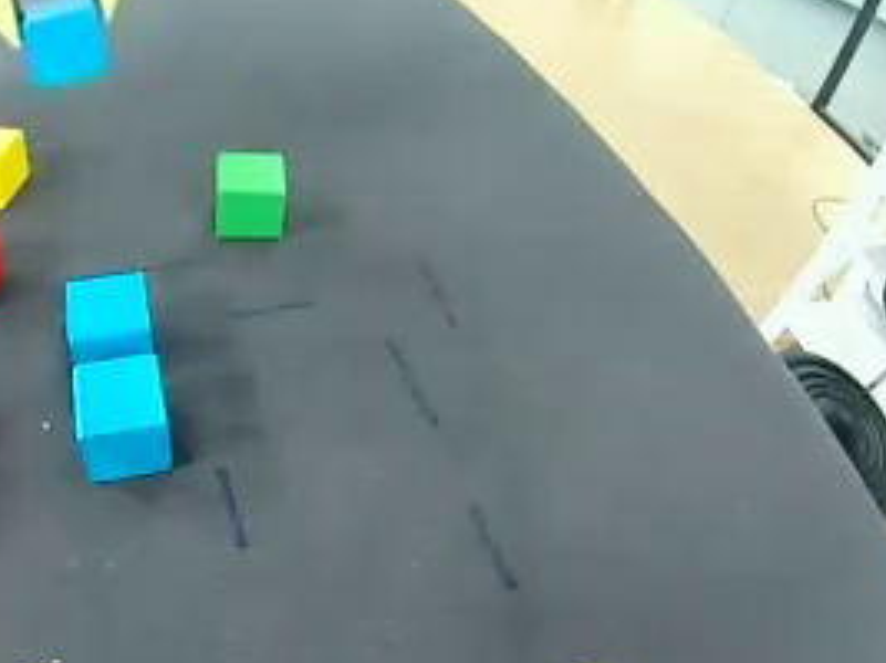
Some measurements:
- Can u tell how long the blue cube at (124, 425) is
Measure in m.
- Maybe 0.042 m.
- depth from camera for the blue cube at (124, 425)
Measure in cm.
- 21.6 cm from the camera.
